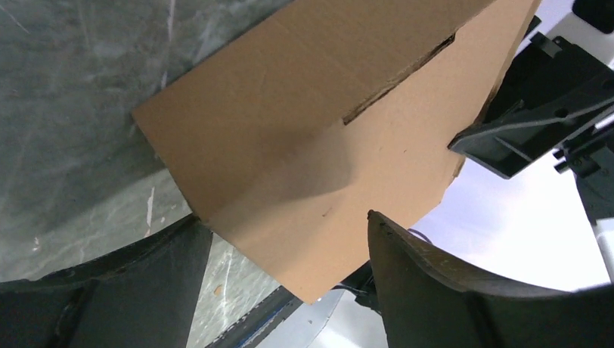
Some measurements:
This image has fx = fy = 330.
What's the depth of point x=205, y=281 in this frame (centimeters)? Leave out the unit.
25.3
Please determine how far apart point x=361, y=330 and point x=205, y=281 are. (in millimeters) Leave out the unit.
954
